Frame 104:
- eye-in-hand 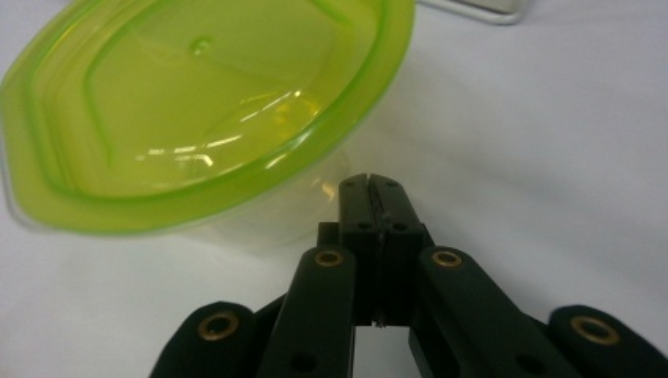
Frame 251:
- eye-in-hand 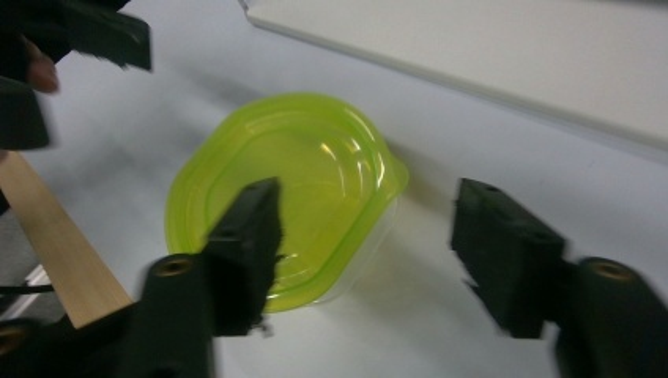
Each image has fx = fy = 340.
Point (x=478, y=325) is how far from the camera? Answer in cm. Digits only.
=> 15.6
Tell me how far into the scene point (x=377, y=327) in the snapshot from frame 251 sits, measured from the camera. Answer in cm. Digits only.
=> 16.9
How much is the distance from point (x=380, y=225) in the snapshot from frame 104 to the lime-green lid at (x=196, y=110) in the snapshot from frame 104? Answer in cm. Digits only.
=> 10.7
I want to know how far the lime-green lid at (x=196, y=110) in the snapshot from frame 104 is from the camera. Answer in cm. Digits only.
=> 14.8
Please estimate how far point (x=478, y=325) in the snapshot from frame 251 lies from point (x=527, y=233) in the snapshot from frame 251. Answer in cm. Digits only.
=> 10.3
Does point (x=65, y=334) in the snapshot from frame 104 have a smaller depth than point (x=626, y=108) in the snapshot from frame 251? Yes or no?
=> Yes.
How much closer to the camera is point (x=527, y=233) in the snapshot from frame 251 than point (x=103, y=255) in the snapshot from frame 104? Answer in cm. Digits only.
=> 6.1
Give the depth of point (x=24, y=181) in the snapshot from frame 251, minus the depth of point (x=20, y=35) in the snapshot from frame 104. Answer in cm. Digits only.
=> 15.2
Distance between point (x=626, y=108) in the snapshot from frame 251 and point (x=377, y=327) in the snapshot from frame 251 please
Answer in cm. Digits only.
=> 16.4
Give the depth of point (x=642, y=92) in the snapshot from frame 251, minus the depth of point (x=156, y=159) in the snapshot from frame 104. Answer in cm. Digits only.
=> 3.1
